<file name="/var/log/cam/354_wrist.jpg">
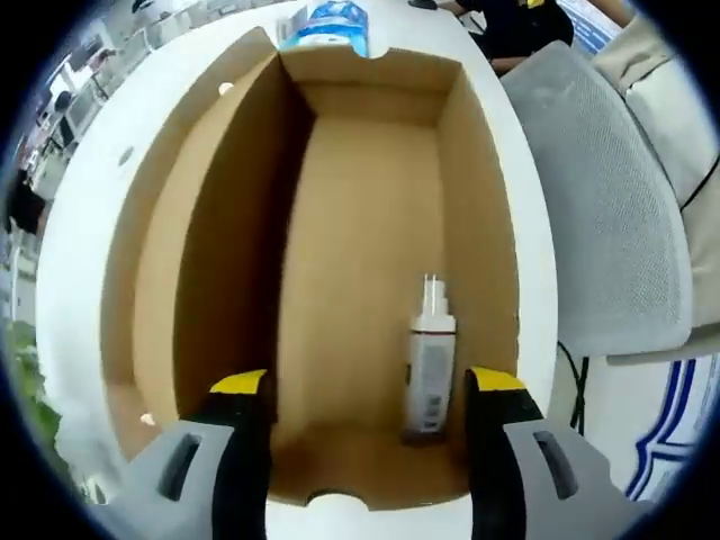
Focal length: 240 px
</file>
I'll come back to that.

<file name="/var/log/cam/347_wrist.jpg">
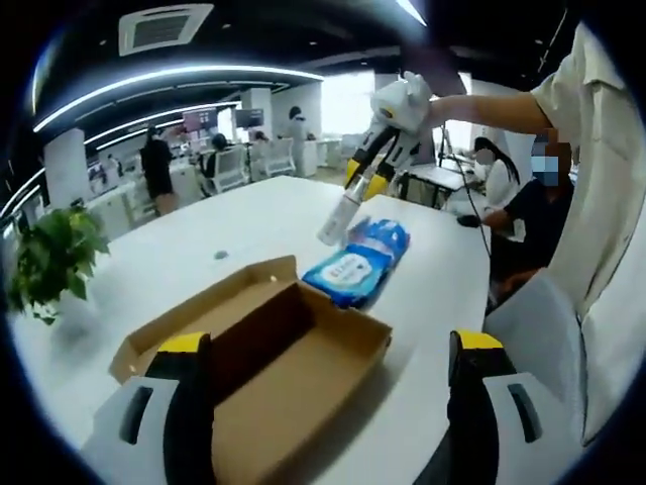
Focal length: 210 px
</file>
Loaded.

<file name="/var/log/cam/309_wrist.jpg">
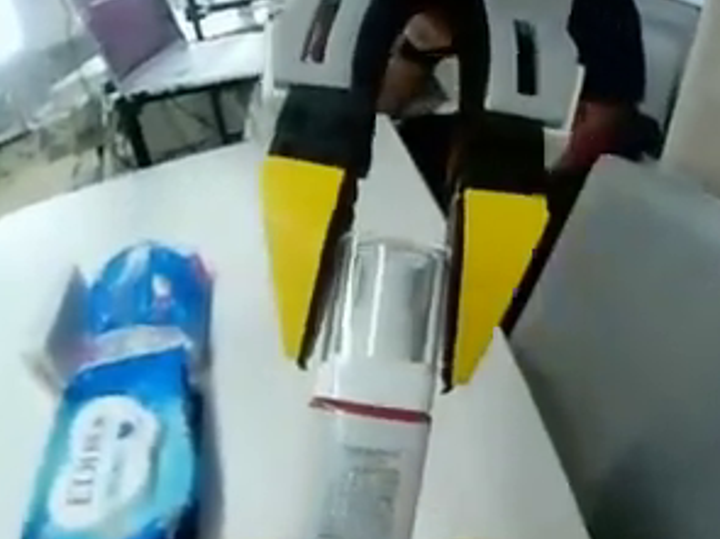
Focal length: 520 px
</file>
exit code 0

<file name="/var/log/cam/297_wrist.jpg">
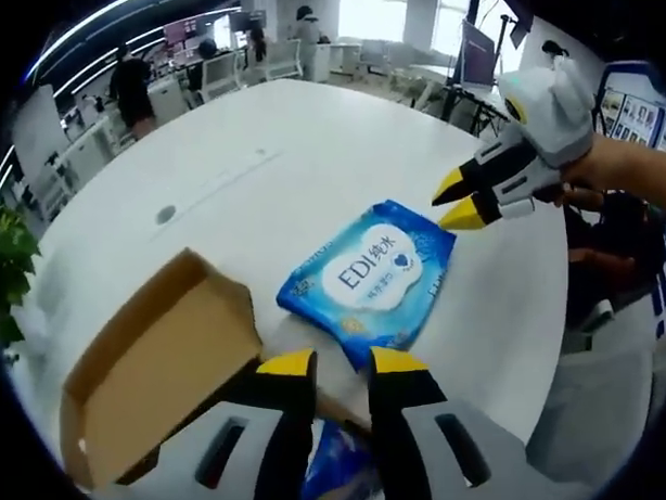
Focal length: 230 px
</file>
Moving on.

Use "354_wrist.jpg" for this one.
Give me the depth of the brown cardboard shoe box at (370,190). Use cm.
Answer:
19.2
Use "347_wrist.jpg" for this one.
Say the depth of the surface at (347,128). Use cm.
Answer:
488.1
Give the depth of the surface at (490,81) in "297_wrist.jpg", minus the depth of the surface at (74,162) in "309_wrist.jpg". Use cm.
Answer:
-176.1
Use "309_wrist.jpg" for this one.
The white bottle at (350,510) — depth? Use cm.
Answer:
9.8
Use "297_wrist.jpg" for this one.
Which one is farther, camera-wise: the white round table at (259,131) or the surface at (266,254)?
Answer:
white round table at (259,131)
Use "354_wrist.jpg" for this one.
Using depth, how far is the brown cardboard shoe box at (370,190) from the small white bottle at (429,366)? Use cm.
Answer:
14.2
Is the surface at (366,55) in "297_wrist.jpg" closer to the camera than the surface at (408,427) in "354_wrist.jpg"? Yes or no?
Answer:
No
